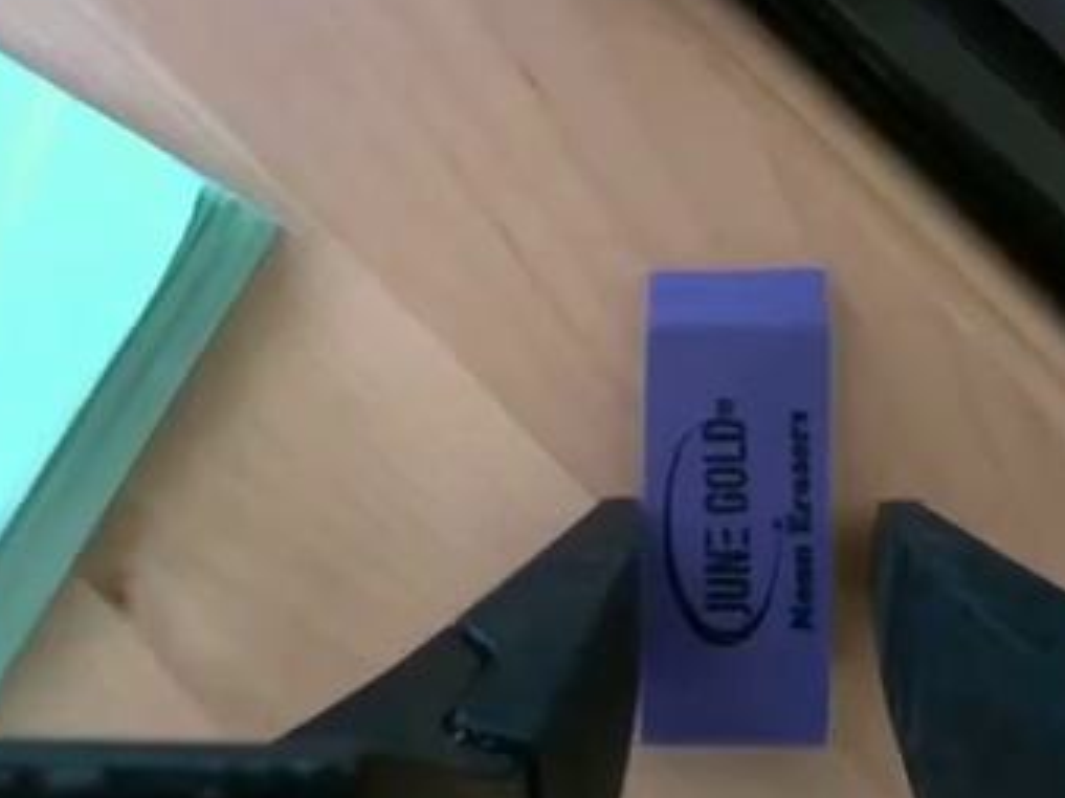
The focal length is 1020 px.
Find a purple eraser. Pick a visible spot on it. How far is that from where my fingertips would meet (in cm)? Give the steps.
Where the fingertips would meet: pixel (760, 553), depth ≈ 11.0 cm
Purple eraser: pixel (736, 381), depth ≈ 9.1 cm
Forward = object depth − fingertip depth = 9.1 − 11.0 = -1.9 cm
Right of the fingertips ≈ -0.4 cm
Down from the fingertips ≈ -1.8 cm
Total distance = √(forward² + right² + down²) = √((-1.9)² + (-0.4)² + (-1.8)²) = 2.6 cm
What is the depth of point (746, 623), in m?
0.090
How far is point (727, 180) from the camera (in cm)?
10.3
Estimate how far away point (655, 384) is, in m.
0.092
